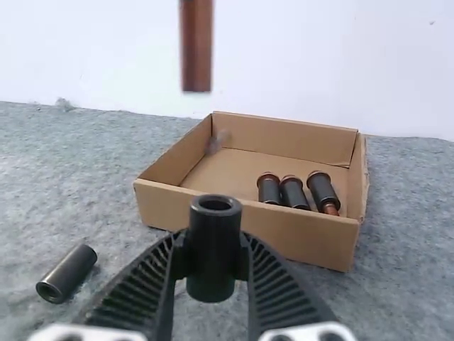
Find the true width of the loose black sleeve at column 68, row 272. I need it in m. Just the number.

0.018

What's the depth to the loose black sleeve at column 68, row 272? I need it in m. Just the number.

0.200

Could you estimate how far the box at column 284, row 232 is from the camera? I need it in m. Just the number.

0.213

